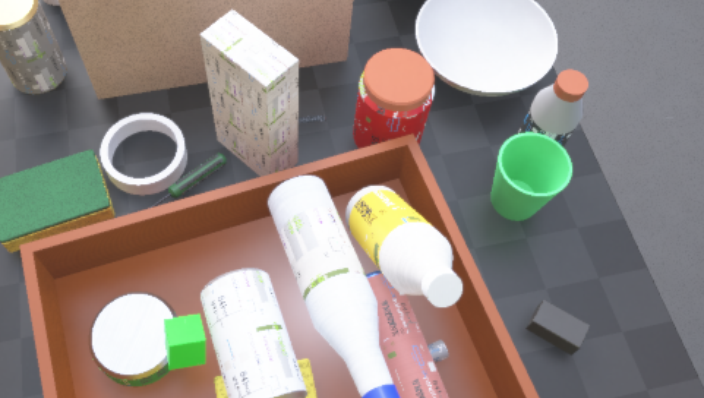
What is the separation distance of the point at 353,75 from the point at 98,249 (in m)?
0.362

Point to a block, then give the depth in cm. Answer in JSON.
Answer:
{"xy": [558, 327], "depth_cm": 72.7}

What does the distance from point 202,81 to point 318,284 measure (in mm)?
339

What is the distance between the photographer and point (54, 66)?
2.674 feet

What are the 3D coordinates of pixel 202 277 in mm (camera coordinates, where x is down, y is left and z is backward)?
(80, 153, -747)

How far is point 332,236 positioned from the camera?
2.185 ft

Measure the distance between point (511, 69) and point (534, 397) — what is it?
412mm

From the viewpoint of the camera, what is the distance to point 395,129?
2.486 feet

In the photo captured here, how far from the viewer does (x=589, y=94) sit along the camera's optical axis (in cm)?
165.4

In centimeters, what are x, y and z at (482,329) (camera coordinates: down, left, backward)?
(12.3, -12.2, -70.0)

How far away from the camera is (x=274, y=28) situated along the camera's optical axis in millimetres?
804

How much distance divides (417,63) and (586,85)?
0.540 ft

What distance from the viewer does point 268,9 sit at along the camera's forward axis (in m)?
0.775

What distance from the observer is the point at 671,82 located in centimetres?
168.5

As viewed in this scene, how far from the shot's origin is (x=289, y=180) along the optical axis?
701 millimetres

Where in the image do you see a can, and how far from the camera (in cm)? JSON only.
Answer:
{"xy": [407, 354], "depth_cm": 65.8}
